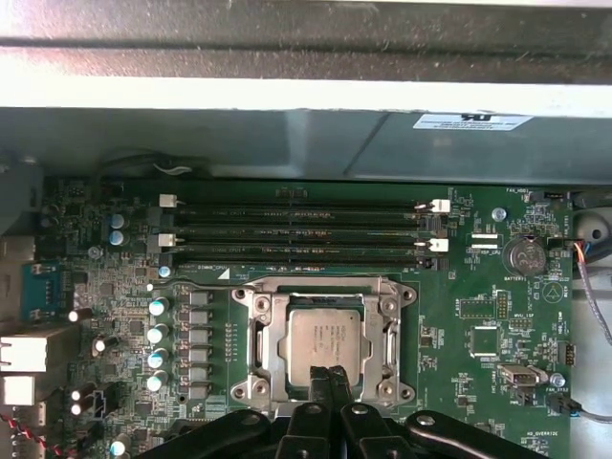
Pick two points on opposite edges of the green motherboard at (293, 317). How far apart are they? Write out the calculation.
True size: about 27.2 cm
Opposite edges: (93, 317), (570, 318)
Size in the image = sqrt((570 - 93)^2 + (318 - 317)^2) = 477 px
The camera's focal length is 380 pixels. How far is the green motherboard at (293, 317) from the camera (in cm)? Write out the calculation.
Depth = focal length * true size / size in the image = 380 * 27.2 / 477 = 21.7 cm
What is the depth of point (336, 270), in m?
0.212
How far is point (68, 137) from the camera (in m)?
0.140
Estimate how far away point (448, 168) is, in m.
0.178
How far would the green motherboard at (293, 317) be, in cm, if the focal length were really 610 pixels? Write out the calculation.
Depth = focal length * true size / size in the image = 610 * 27.2 / 477 = 34.8 cm
